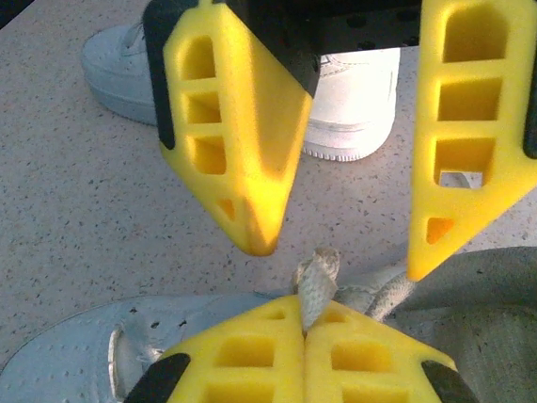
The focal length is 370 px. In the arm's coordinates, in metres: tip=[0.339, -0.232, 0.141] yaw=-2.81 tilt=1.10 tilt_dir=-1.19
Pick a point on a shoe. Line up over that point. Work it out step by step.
Shoe: at (352, 116)
Where the gripper would land: (305, 320)
Offset right in the image ≈ 0.022 m
Offset up in the image ≈ 0.153 m
Image right, in the arm's axes = (cos(yaw), sin(yaw)) = (cos(-2.81), sin(-2.81)) = (-0.946, -0.326)
Image up, in the arm's axes = (-sin(yaw), cos(yaw)) = (0.326, -0.946)
Move = offset right · image right + offset up · image up = 0.022 · (-0.946, -0.326) + 0.153 · (0.326, -0.946) = (0.029, -0.152) m
Goal = tip + move = (0.339, -0.232) + (0.029, -0.152) = (0.368, -0.384) m
Length of the move = √(0.029² + (-0.152)²) = 0.155 m
Lined up before the move (within 0.02 m)? 0.155 ≥ 0.02, so no
